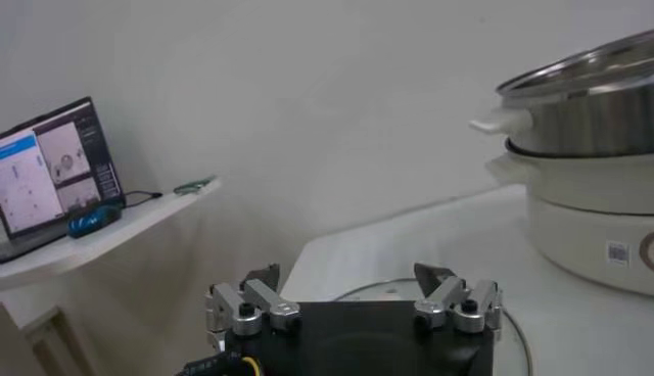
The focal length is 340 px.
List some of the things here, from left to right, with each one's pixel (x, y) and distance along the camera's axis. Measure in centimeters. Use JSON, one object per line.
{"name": "laptop", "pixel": [56, 166], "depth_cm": 73.9}
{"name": "blue computer mouse", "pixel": [81, 225], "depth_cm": 48.8}
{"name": "stainless steel steamer pot", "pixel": [599, 101], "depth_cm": 27.9}

